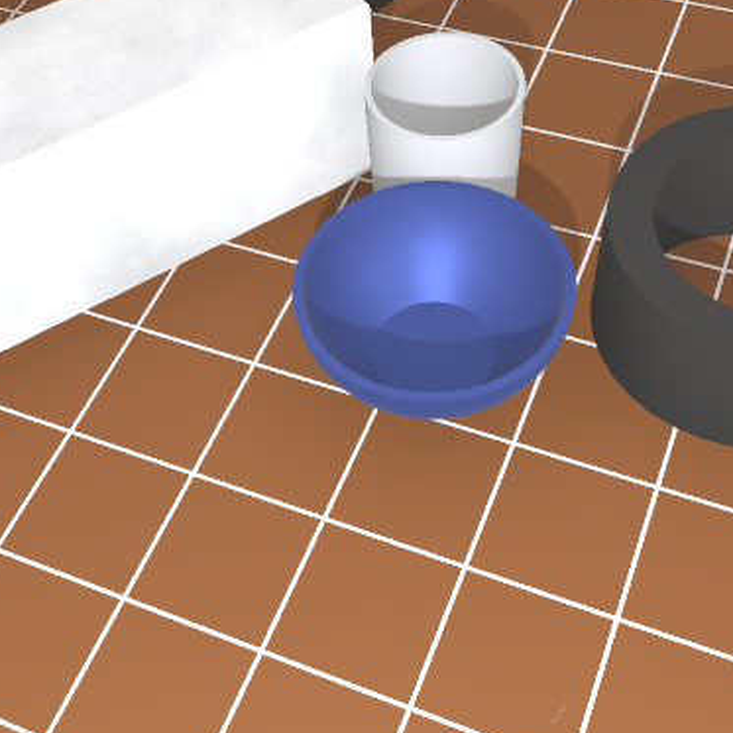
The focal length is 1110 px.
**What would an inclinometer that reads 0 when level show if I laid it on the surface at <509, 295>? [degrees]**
50

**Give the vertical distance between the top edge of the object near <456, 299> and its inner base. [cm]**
3.5

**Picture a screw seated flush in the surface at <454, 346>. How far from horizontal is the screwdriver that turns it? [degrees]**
90

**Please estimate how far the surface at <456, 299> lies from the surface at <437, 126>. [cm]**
8.1

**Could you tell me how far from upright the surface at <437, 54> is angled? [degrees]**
0

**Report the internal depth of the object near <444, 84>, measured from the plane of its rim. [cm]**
4.8

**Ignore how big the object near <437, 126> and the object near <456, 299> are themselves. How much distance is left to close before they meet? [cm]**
0.5

